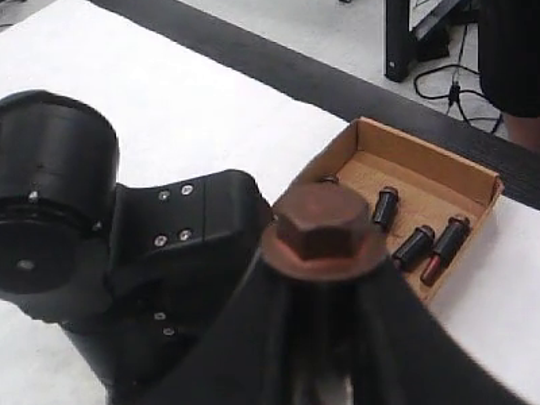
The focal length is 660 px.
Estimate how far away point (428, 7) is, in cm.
206.3
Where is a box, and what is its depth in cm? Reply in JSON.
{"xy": [370, 155], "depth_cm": 68.2}
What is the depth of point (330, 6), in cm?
215.3
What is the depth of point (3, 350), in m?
0.55
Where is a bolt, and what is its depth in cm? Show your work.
Pixel: (323, 220)
Endpoints: (277, 222), (369, 222)
Span in the image = 369 - 277 = 92 px
Real span ≈ 1.4 cm
Distance from the camera = focal length * real span / span in the image = 660 * 1.4 / 92 = 10.0 cm
